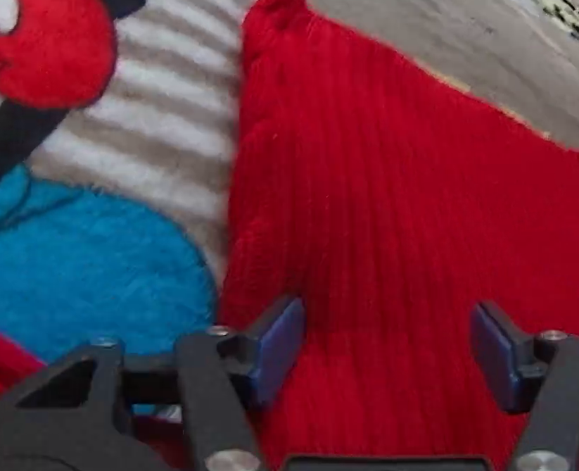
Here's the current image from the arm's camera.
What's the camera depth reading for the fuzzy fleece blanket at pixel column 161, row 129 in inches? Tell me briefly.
About 6.9 inches from the camera.
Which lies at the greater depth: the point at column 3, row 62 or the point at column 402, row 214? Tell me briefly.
The more distant is the point at column 402, row 214.
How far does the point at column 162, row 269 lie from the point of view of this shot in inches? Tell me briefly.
Approximately 5.9 inches.
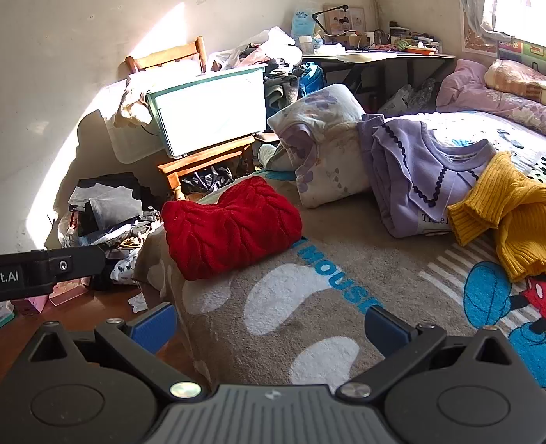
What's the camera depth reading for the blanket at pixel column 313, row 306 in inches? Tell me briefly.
About 14.7 inches from the camera.
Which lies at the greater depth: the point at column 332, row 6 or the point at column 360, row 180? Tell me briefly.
The more distant is the point at column 332, row 6.
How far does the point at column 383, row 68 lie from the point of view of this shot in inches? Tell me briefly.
Approximately 76.1 inches.
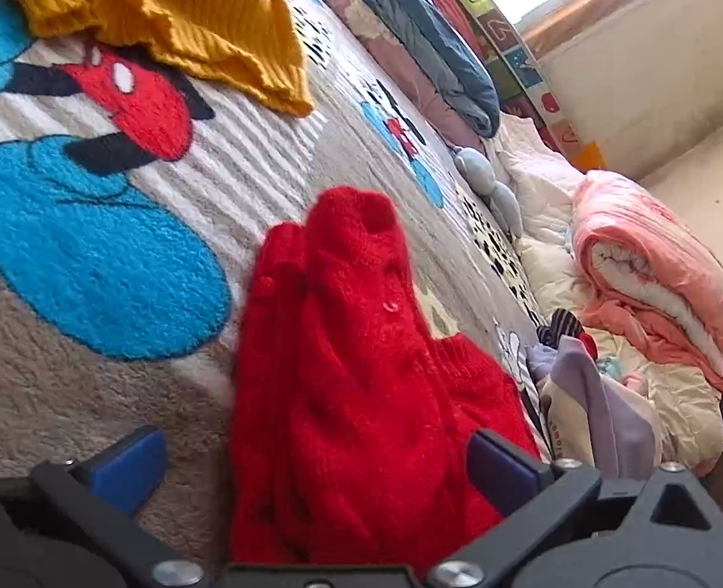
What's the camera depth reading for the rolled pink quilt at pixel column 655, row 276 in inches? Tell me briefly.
About 35.7 inches from the camera.
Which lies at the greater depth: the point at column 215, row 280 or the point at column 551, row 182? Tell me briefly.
The more distant is the point at column 551, row 182.
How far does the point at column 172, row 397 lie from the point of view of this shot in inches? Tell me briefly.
Approximately 5.7 inches.
